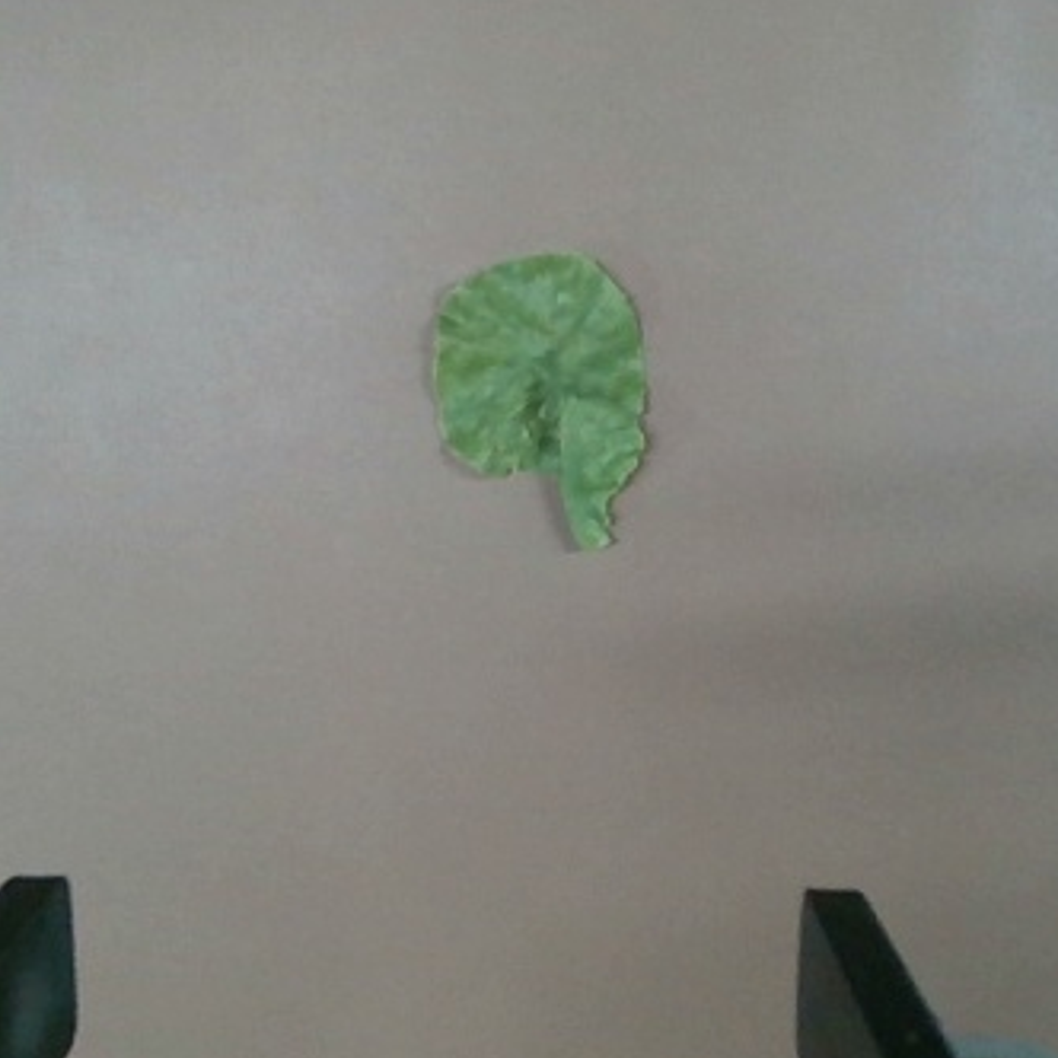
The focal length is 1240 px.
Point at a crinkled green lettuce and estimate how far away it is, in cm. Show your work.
Location: (540, 339)
Edges: (438, 401), (645, 401)
Size in the image = 645 - 438 = 207 px
Actual size ≈ 10.3 cm
Depth = focal length × actual size / size in the image = 1240 × 10.3 / 207 = 61.7 cm
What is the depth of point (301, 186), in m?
0.611
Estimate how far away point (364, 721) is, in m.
0.630
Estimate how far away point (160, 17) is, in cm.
60.5
